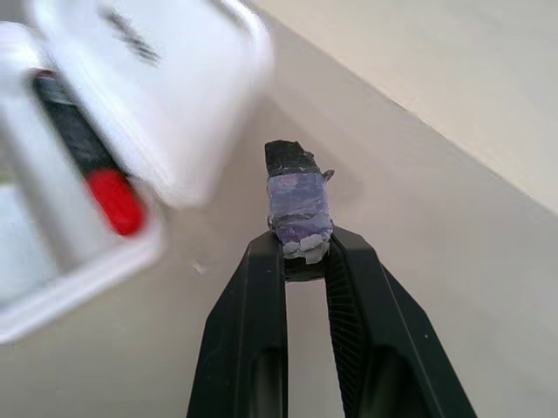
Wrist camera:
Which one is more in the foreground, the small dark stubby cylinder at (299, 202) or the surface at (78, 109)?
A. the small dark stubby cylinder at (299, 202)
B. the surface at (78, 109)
A

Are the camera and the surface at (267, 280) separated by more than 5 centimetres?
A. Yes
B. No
A

